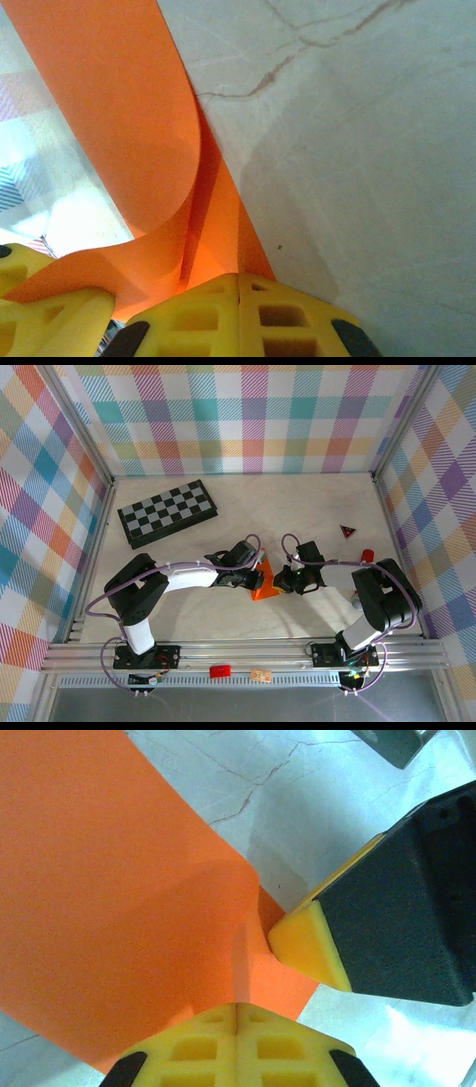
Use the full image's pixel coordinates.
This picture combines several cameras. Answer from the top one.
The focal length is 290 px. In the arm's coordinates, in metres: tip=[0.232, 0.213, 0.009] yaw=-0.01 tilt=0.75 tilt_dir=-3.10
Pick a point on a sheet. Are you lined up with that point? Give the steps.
Sheet: at (126, 126)
Spot straight below the gripper: (244, 285)
Offset right in the picture ≈ -0.053 m
Offset up in the picture ≈ 0.042 m
Picture right, in the arm's axes = (cos(yaw), sin(yaw)) = (cos(-0.01), sin(-0.01)) = (1.000, -0.010)
Picture up, in the arm's axes = (-sin(yaw), cos(yaw)) = (0.010, 1.000)
Move = offset right * picture right + offset up * picture up = -0.053 * (1.000, -0.010) + 0.042 * (0.010, 1.000) = (-0.053, 0.043) m
New position = tip + move = (0.232, 0.213) + (-0.053, 0.043) = (0.179, 0.256) m
Distance to move = sqrt((-0.053)^2 + 0.043^2) = 0.068 m
Lined up (within 0.02 m)? 0.068 >= 0.02, so no
